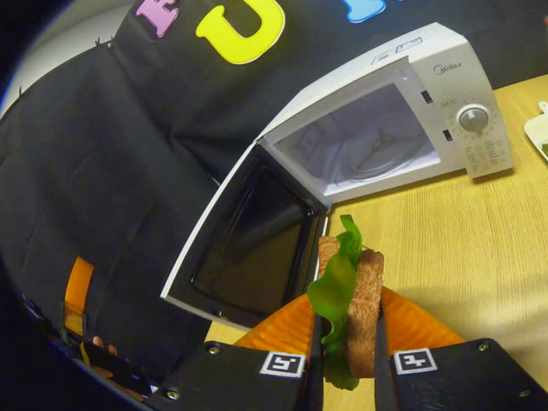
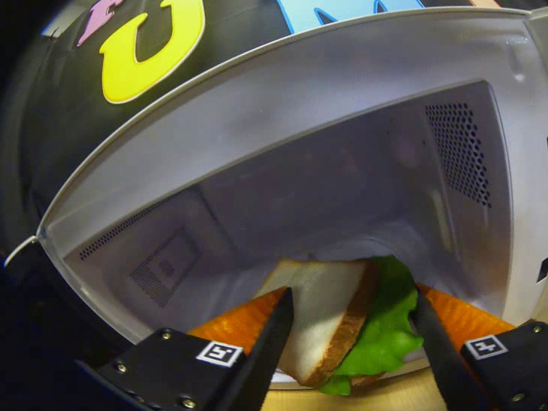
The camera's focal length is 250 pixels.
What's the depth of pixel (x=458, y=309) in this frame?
8.1 cm
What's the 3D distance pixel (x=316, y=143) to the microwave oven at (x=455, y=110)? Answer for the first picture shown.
31.6 cm
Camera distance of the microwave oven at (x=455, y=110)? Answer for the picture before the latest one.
21.4 cm
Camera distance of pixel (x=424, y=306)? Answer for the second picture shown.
9.6 cm
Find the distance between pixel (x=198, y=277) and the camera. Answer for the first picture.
27.8 cm
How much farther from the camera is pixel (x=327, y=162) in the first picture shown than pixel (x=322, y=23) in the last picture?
21.1 cm
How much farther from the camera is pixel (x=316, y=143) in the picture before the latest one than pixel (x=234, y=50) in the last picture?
15.0 cm
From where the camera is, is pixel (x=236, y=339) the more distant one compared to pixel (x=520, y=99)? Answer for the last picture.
Yes
